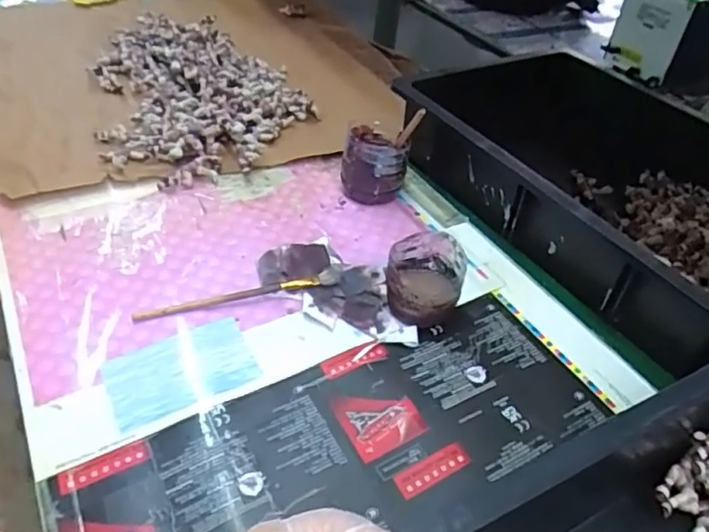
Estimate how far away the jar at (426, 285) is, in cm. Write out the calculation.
Opposite edges: (425, 230), (425, 328)
True size across the view ≈ 8.6 cm
Size in the image = 328 − 230 = 98 px
Focal length ≈ 580 px
Depth = focal length × true size ÷ size in the image = 580 × 8.6 ÷ 98 = 50.9 cm
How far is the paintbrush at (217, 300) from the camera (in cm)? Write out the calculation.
Opposite edges: (133, 322), (340, 273)
True size across the view ≈ 18.6 cm
Size in the image = √((340 − 133)² + (322 − 273)²) = 213 px
Depth = focal length × true size ÷ size in the image = 580 × 18.6 ÷ 213 = 50.6 cm
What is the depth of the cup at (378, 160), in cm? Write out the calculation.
Opposite edges: (367, 125), (367, 204)
True size across the view ≈ 8.9 cm
Size in the image = 204 − 125 = 79 px
Depth = focal length × true size ÷ size in the image = 580 × 8.9 ÷ 79 = 65.3 cm
